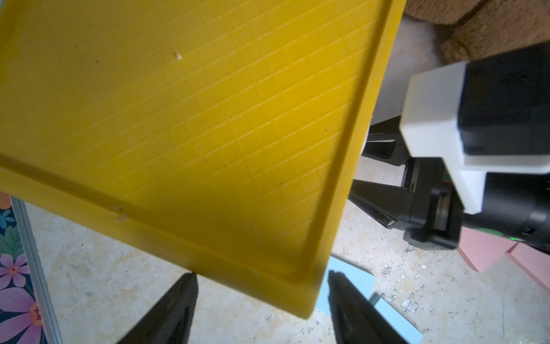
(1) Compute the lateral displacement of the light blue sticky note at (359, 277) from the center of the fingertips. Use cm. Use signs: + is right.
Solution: +14
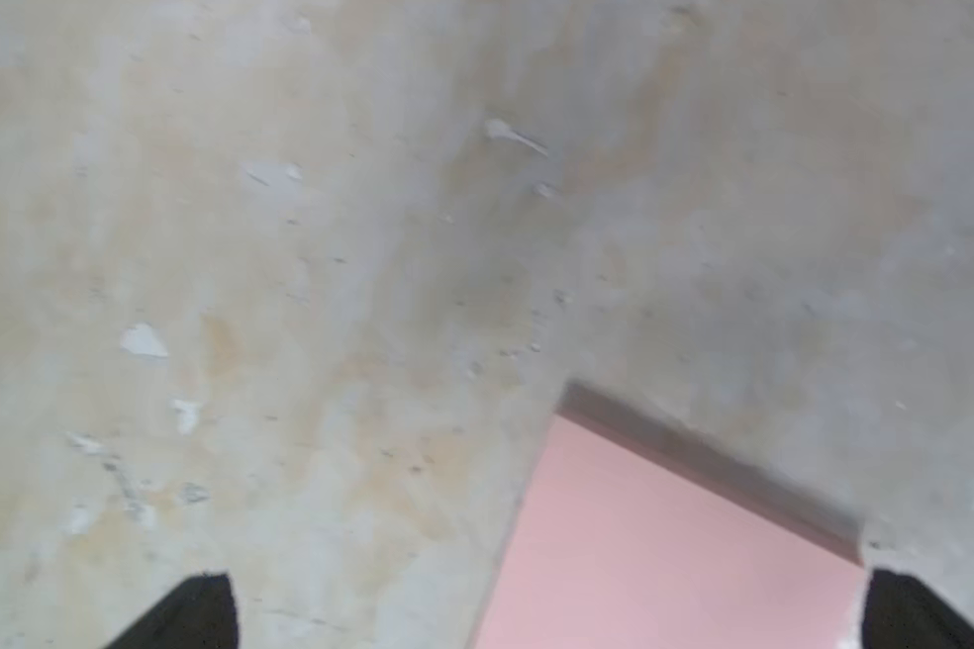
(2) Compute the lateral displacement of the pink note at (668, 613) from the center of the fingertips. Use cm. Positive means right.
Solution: +3
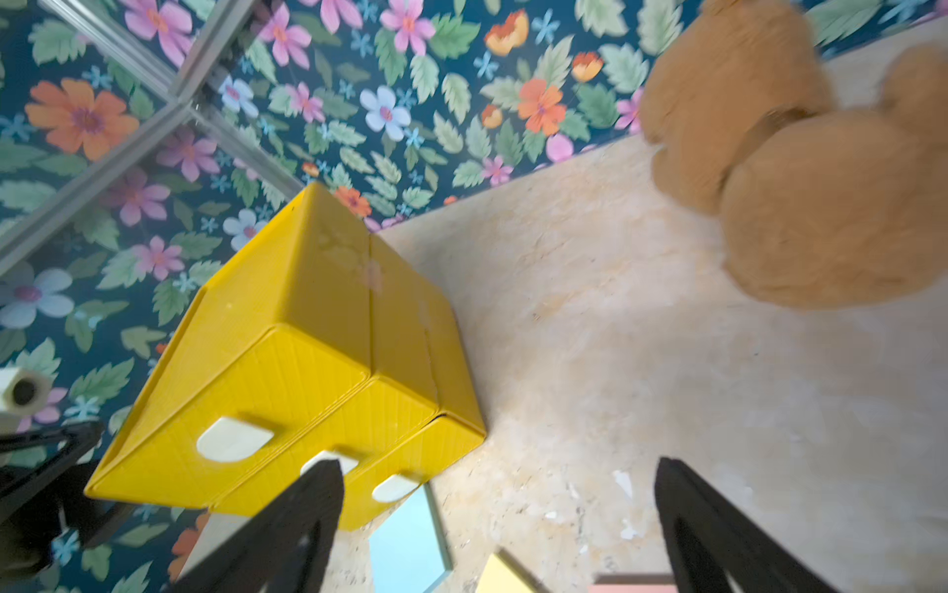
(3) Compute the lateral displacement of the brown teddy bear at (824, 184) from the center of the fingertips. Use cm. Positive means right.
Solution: +19
